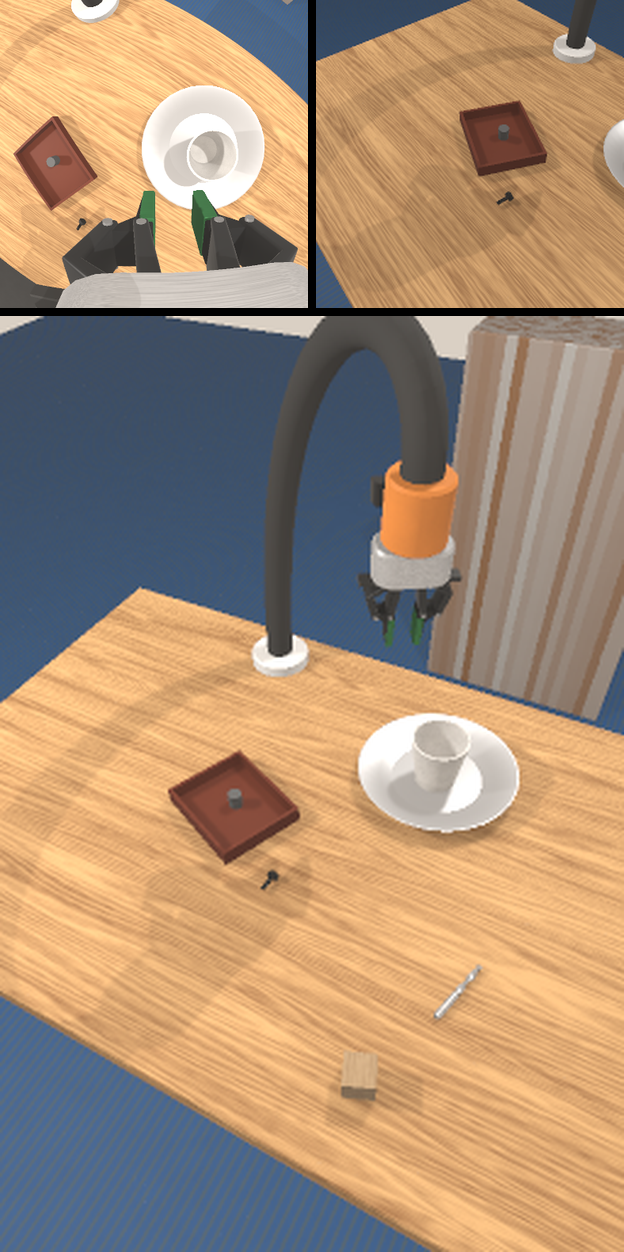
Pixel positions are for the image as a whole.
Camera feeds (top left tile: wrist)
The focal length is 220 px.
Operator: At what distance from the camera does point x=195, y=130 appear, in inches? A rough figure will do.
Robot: Roughly 14 in.
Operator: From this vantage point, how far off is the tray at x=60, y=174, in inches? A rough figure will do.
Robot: I'd estimate 15 in.
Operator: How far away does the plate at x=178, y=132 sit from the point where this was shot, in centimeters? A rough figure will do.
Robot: 37 cm.
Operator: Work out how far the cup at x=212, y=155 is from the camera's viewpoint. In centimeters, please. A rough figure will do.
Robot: 37 cm from the camera.
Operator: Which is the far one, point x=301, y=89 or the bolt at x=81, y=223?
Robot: I'd go with point x=301, y=89.
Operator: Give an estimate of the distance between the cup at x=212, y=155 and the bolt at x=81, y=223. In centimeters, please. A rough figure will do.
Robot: Approximately 28 cm.
